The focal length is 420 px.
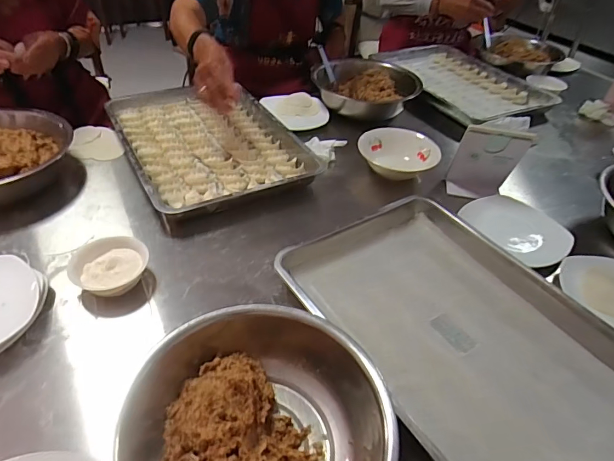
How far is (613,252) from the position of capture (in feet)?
2.624

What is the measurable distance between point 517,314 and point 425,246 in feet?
0.605

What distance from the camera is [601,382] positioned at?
1.865 ft

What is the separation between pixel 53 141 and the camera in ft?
2.723

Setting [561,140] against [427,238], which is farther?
[561,140]

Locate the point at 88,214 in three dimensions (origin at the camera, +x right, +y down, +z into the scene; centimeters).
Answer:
(-39.5, -2.8, 75.6)

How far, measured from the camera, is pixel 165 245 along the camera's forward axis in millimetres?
704

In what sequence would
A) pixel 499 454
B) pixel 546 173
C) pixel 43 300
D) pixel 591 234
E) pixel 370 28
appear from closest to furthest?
1. pixel 499 454
2. pixel 43 300
3. pixel 591 234
4. pixel 546 173
5. pixel 370 28

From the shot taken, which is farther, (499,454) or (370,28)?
(370,28)

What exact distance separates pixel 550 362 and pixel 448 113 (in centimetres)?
71.9

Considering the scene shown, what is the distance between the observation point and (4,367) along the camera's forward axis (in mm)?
527

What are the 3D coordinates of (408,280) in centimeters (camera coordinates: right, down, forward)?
(16.7, 8.2, 70.7)

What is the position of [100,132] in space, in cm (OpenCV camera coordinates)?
(-46.6, -22.1, 94.6)

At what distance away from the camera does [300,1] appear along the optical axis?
1.190m

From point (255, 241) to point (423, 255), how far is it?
294mm

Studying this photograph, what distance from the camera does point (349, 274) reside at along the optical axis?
2.290ft

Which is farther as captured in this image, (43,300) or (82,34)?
(82,34)

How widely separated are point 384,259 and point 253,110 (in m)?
0.521

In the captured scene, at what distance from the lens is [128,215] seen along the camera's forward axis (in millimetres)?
763

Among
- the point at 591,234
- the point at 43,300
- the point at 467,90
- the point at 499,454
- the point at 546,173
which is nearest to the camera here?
the point at 499,454

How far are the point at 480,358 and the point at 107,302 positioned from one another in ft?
1.748

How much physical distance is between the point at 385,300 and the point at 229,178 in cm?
38.6

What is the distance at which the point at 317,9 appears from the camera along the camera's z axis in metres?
1.238
